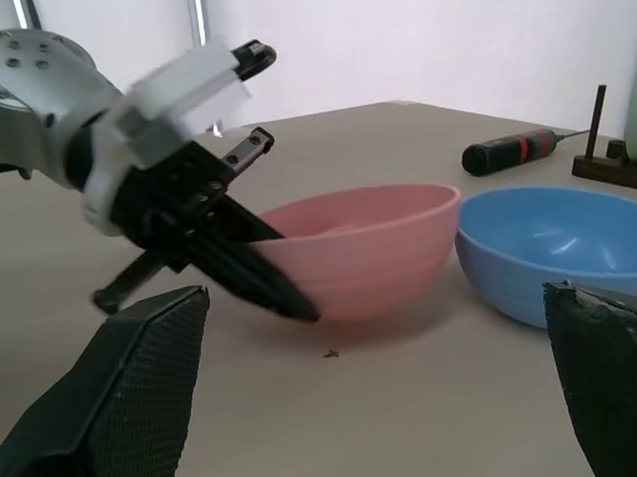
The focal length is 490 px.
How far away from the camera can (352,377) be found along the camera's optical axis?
0.245 metres

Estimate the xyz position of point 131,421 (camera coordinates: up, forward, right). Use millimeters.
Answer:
(-25, 67, -25)

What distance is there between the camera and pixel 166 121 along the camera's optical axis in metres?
0.183

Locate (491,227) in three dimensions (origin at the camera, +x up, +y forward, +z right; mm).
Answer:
(7, 323, 115)

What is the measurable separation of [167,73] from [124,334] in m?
0.132

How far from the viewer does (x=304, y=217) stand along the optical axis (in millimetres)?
331

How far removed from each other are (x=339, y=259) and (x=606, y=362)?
0.532 feet

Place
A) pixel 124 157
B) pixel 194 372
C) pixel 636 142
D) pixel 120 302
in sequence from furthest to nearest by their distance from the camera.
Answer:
pixel 636 142, pixel 120 302, pixel 124 157, pixel 194 372

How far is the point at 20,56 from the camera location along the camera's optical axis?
24.7 centimetres

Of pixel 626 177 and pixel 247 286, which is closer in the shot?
pixel 247 286

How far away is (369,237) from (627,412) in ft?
0.535

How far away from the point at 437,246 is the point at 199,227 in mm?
119

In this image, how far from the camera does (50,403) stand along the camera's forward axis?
0.062 meters

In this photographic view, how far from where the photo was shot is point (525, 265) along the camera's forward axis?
24.1 centimetres

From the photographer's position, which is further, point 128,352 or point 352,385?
point 352,385

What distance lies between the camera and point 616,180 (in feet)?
1.651

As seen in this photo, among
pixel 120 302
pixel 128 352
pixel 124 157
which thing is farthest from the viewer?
pixel 120 302

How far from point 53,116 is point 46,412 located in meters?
0.218

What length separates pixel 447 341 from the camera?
0.269 meters

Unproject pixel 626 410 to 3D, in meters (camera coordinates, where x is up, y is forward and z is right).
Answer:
(-0.025, 0.070, 0.045)

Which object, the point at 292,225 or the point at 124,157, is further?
the point at 292,225

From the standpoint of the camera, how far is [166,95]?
0.178 meters

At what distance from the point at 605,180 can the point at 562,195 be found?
0.763 feet
